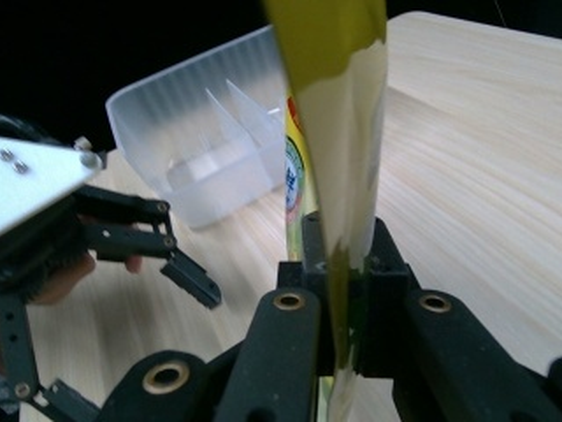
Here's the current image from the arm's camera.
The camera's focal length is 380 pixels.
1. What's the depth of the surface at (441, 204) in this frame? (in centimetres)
approx. 28.5 centimetres
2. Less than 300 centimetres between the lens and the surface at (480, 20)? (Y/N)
Y
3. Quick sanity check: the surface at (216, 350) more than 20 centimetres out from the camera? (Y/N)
Y
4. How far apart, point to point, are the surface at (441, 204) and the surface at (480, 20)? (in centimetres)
approx. 127.3 centimetres
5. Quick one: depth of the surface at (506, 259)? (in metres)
approx. 0.237 metres
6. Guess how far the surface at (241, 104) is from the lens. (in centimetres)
approx. 41.2 centimetres
